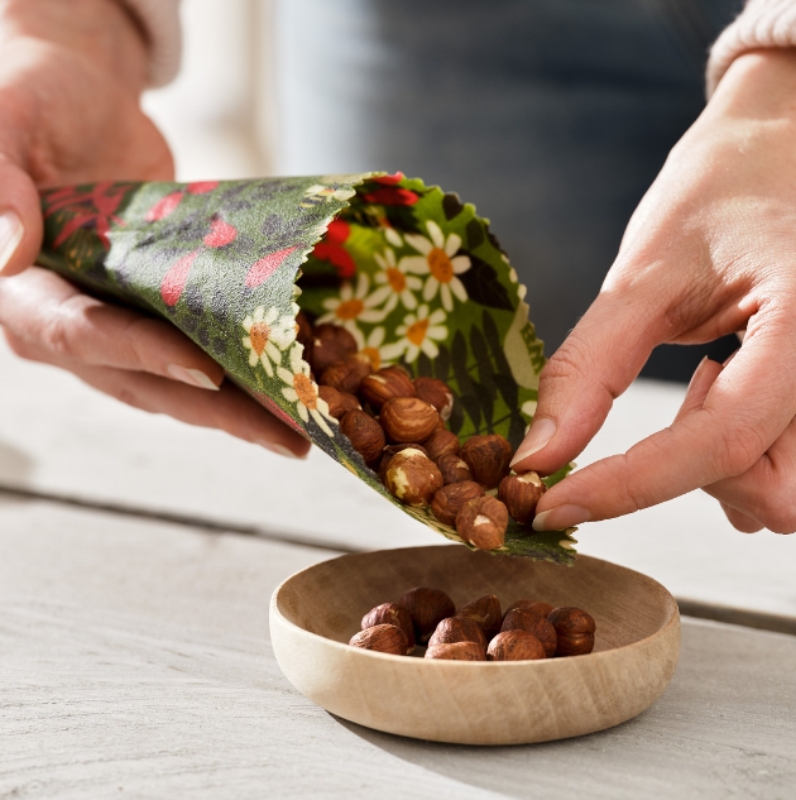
Say the depth of the wooden bowl near column 475, row 685.
38.5 centimeters from the camera.
Roughly how long would you say the pile of hazelnuts near column 475, row 630 is?
6.4 centimeters.
The wooden bowl near column 475, row 685 — how long is it?
I'd put the wooden bowl near column 475, row 685 at 10.5 centimeters.
